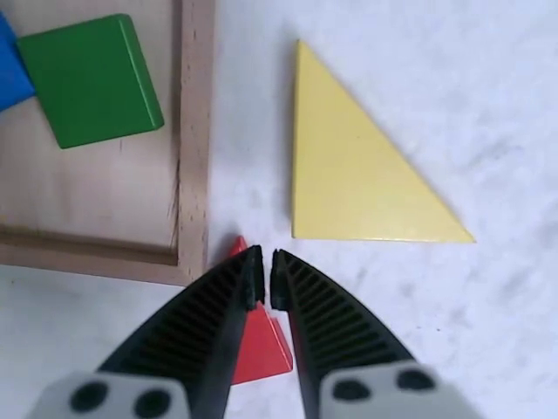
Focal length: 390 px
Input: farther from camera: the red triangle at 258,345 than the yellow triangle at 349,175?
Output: Yes.
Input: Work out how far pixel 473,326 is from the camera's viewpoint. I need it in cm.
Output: It's roughly 17.4 cm from the lens.
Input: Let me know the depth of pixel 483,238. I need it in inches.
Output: Somewhere near 6.2 in.
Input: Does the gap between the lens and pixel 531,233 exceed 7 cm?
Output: Yes.
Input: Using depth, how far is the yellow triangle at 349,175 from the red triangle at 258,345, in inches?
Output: My estimate is 3.3 in.
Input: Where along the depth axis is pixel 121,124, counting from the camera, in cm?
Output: It's 13.2 cm away.
